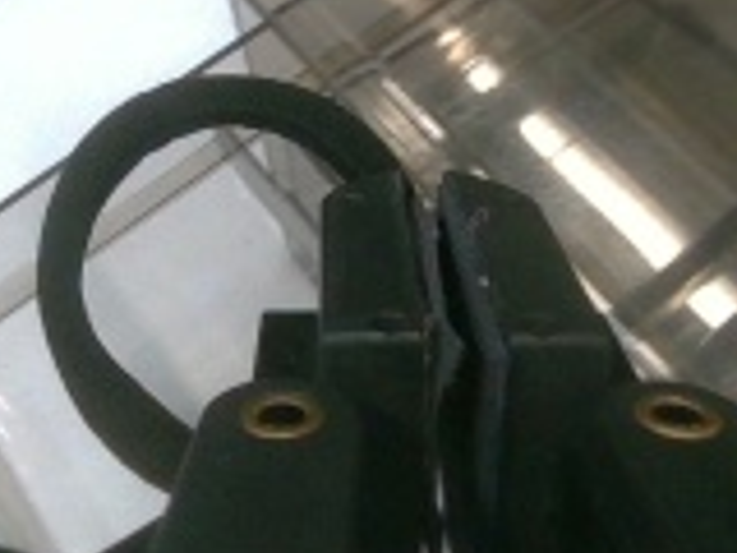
**Question:** distance from camera to pixel column 720, row 430?
1) 7.2 cm
2) 4.3 cm
**Answer:** 1) 7.2 cm

**Question:** the depth at pixel column 204, row 338?
1) 40.8 cm
2) 25.4 cm
**Answer:** 2) 25.4 cm

**Question:** Are the camera and pixel column 439, row 66 separated by more than 20 cm?
1) Yes
2) No
**Answer:** 2) No

**Question:** In this image, which is closer: pixel column 283, row 417 or pixel column 52, row 209?
1) pixel column 283, row 417
2) pixel column 52, row 209
**Answer:** 1) pixel column 283, row 417

**Question:** does pixel column 421, row 403 sit closer to the lens than pixel column 181, row 99 does
1) No
2) Yes
**Answer:** 2) Yes

**Question:** How far are pixel column 283, row 417 and pixel column 439, row 66 from each other?
1) 2.7 cm
2) 5.4 cm
3) 22.1 cm
4) 10.9 cm
**Answer:** 4) 10.9 cm

**Question:** If I drew a straight line from pixel column 181, row 99 to pixel column 52, row 209, how long would it be?
**Answer:** 2.8 cm

